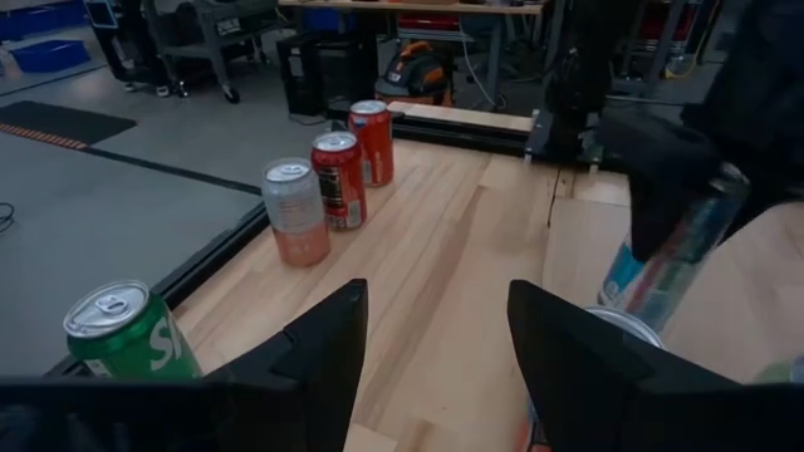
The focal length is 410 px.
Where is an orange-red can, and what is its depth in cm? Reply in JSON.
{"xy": [369, 117], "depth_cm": 58.8}
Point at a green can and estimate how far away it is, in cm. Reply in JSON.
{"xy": [127, 340], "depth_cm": 28.7}
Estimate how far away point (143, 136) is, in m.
2.87
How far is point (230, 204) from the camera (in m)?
2.14
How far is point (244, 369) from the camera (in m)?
0.06
